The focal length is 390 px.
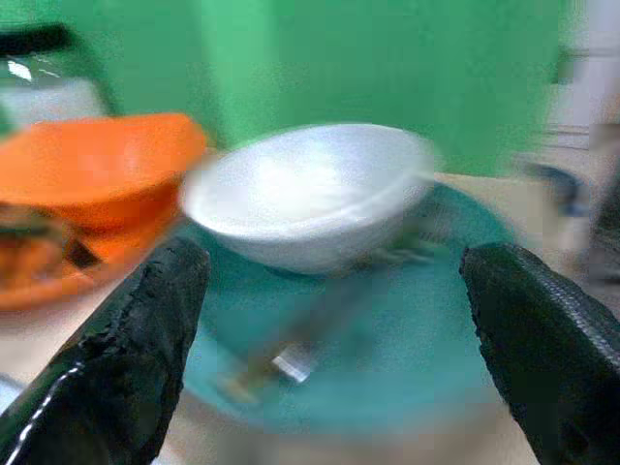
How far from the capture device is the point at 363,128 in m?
0.282

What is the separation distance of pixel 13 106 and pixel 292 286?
0.424 m

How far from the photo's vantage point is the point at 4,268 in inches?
11.75

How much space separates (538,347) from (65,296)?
28.5 cm

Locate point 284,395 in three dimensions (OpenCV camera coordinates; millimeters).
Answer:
(-11, 70, 164)

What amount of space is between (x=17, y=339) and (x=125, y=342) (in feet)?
0.808

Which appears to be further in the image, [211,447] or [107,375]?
[211,447]

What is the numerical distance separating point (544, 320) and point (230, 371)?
147 mm

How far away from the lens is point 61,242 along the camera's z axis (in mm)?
310

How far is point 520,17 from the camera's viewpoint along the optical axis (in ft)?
0.932

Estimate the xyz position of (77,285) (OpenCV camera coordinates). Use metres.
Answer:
(-0.157, 0.039, 0.263)

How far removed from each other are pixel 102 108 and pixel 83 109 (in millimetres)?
31

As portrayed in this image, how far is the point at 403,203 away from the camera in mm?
214

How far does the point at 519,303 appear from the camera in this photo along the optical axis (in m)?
0.075

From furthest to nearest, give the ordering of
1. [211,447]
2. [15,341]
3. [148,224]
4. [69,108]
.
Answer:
[69,108] → [148,224] → [15,341] → [211,447]

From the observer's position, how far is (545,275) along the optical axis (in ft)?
0.245

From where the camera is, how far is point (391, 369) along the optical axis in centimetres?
17.7

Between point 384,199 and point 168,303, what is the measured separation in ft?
0.509

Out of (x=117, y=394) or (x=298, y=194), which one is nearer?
(x=117, y=394)

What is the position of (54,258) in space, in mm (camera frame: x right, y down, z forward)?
(-197, 23, 301)

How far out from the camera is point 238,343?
0.672 ft

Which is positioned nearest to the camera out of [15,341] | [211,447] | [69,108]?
[211,447]
